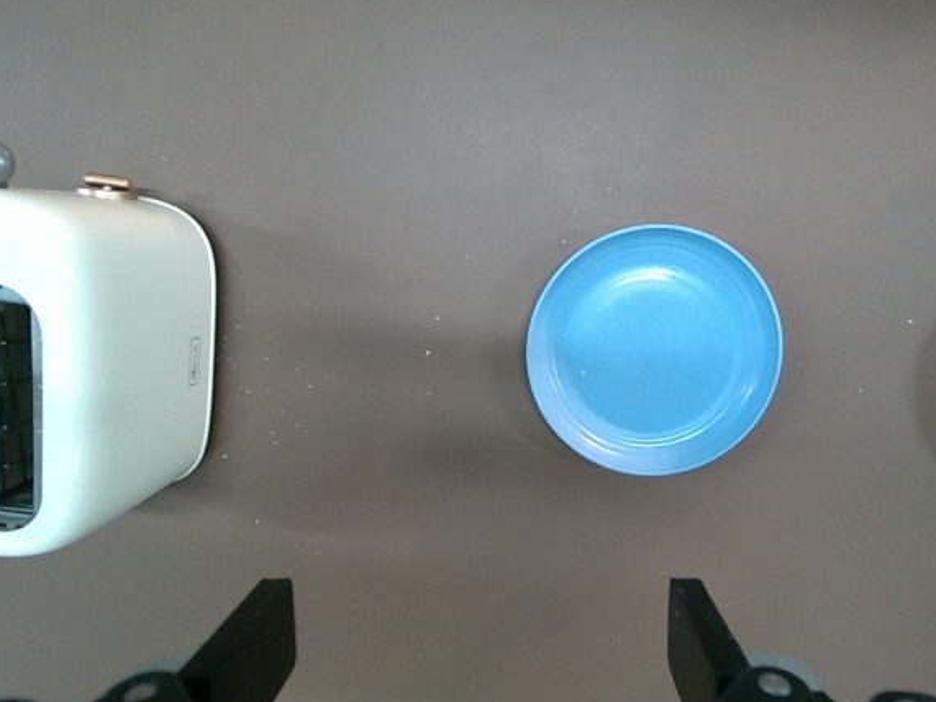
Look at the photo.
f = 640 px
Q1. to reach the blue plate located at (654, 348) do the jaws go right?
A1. yes

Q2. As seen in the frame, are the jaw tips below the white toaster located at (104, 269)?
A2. yes

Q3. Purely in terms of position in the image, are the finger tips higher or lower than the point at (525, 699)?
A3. higher

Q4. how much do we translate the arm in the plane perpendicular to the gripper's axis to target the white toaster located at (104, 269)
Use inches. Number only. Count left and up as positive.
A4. (+9.4, +3.6)

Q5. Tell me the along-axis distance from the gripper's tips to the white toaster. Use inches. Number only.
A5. 8.6

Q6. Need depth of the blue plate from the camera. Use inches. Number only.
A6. 20.1

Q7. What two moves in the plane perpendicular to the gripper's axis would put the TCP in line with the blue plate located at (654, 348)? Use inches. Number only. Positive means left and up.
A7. (-4.5, +1.3)

